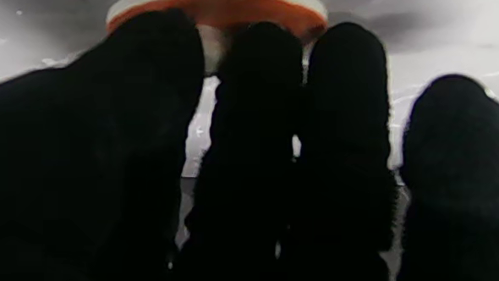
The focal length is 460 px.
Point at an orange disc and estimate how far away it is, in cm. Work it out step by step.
Position in the image: (217, 8)
Endpoints: (114, 3), (328, 13)
Span in the image = √((328 - 114)² + (13 - 3)²) = 214 px
Physical span ≈ 4.8 cm
Depth = focal length · physical span / span in the image = 460 · 4.8 / 214 = 10.3 cm
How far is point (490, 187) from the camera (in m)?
0.09
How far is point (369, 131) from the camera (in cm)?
10.4
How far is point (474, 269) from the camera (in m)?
0.10
